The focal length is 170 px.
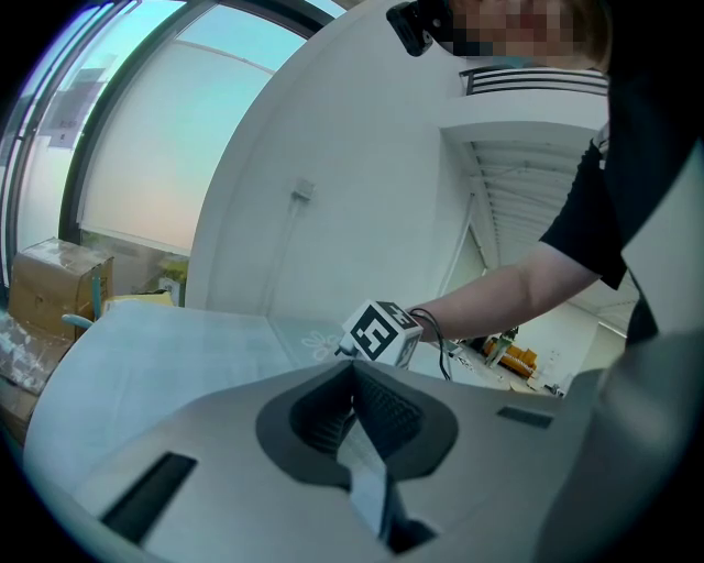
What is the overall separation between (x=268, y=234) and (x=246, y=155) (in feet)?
1.10

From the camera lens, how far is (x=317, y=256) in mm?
834

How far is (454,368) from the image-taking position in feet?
2.26

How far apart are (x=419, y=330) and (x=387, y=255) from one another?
3.277 feet

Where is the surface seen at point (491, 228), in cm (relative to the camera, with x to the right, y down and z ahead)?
(266.2, -99.9, 255.0)

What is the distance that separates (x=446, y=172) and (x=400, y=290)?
1.22 m

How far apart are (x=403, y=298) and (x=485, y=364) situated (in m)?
3.15

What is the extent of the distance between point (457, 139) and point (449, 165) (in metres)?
0.27

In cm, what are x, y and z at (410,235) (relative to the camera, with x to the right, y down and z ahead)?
(46.4, -35.0, 124.0)

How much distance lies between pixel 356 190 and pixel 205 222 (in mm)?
724

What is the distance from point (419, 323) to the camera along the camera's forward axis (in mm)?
232

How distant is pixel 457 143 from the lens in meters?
1.17

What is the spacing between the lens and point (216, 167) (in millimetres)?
436

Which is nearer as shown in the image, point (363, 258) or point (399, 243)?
point (363, 258)

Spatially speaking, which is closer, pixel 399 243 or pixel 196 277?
pixel 196 277

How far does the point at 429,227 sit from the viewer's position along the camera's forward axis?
4.506 ft

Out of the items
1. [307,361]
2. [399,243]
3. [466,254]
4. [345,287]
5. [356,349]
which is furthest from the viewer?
[466,254]

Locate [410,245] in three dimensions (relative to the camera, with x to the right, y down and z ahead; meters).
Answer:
(0.477, -0.280, 1.285)

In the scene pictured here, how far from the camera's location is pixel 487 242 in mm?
2934

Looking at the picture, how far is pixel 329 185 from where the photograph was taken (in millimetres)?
736

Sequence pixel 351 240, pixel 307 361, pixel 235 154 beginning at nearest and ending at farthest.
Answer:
pixel 307 361 < pixel 235 154 < pixel 351 240

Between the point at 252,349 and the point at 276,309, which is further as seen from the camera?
the point at 276,309

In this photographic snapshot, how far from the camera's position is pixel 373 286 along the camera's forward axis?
1.17m
